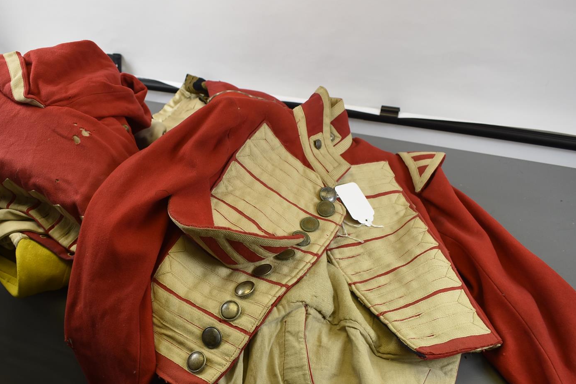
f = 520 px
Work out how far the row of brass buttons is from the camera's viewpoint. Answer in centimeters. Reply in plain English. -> That's 71.7 centimetres.
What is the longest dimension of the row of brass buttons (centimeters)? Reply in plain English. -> close to 30.6 centimetres
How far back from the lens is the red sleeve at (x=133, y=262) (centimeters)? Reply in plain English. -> 67.4 centimetres, roughly.
